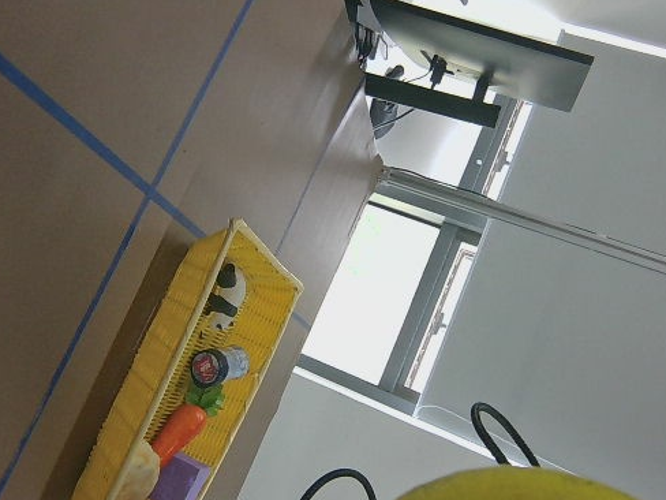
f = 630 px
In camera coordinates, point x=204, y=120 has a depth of 65.8cm.
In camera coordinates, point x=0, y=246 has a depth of 45.7cm.
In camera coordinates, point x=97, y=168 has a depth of 52.8cm.
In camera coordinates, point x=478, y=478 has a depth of 19.4cm.
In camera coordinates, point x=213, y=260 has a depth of 67.5cm.
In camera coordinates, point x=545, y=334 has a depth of 238.4cm.
